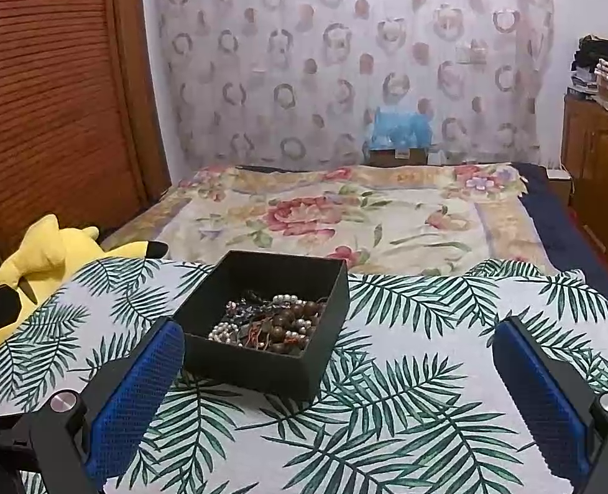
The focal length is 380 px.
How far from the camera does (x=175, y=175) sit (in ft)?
8.37

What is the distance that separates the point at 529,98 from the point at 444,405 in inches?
81.84

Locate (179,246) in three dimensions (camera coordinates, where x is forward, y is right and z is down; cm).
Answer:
(110.7, -37.3, 0.3)

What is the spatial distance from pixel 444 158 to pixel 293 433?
6.765 feet

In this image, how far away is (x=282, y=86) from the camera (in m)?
2.08

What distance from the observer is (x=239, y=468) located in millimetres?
246

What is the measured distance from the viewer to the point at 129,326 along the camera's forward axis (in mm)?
398

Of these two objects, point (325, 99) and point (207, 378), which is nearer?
point (207, 378)

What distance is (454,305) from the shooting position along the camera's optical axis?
362 mm

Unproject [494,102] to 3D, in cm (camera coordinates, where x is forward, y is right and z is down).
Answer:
(181.2, 104.1, -78.6)

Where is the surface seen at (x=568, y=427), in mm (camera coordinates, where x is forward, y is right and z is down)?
(60, 54, 39)

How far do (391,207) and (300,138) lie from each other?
1.16 metres

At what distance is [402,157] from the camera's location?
6.243ft

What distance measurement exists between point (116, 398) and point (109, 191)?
1408 mm

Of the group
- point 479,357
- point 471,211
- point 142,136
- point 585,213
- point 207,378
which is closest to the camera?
point 479,357

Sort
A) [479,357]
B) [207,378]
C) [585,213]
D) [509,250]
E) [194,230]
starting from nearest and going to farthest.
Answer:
1. [479,357]
2. [207,378]
3. [509,250]
4. [194,230]
5. [585,213]

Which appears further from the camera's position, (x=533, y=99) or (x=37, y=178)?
(x=533, y=99)

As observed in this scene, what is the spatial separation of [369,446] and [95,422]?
0.23 meters

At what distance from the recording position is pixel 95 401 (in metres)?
0.07

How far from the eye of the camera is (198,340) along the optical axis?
0.29 m

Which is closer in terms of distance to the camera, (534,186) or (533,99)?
(534,186)

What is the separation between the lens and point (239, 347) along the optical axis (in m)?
0.28

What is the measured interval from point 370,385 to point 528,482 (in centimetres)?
15.0
